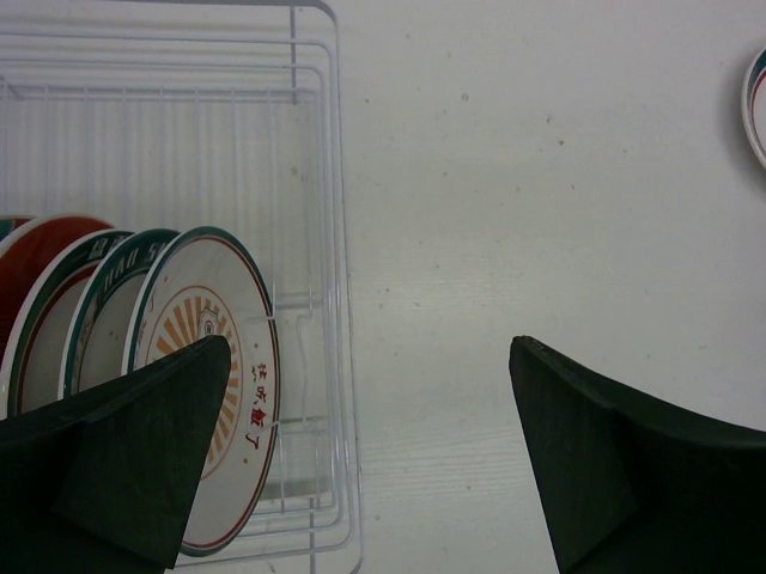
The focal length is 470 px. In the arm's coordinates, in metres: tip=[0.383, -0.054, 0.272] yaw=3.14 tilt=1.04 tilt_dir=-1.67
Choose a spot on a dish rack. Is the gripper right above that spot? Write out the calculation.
Dish rack: at (152, 114)
Spot straight below the gripper: (334, 355)
Error right in the picture ≈ -0.163 m
Error up in the picture ≈ 0.214 m
Picture right, in the arm's axes = (cos(yaw), sin(yaw)) = (cos(3.14), sin(3.14)) = (-1.000, 0.002)
Picture up, in the arm's axes = (-sin(yaw), cos(yaw)) = (-0.002, -1.000)
Move = error right · picture right + error up · picture up = -0.163 · (-1.000, 0.002) + 0.214 · (-0.002, -1.000) = (0.163, -0.214) m
Goal = tip + move = (0.383, -0.054) + (0.163, -0.214) = (0.546, -0.268) m
Length of the move = √(0.163² + (-0.214)²) = 0.269 m
Lined up (within 0.02 m)? 0.269 ≥ 0.02, so no
